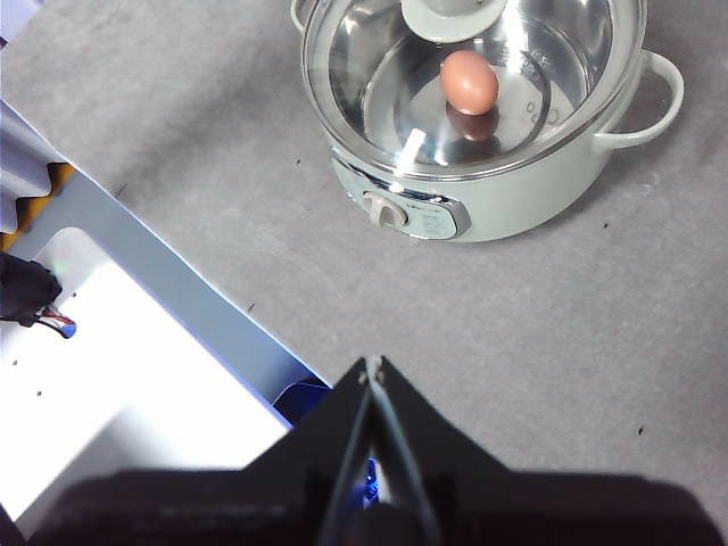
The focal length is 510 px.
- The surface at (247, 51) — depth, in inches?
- Close to 23.5 inches.
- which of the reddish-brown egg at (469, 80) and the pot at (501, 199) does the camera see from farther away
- Probably the reddish-brown egg.
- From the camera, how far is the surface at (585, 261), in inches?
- It's 17.1 inches away.
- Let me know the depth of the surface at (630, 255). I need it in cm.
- About 42.7 centimetres from the camera.
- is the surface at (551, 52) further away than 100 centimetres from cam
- No.
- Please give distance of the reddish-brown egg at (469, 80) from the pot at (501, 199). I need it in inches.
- Close to 4.8 inches.
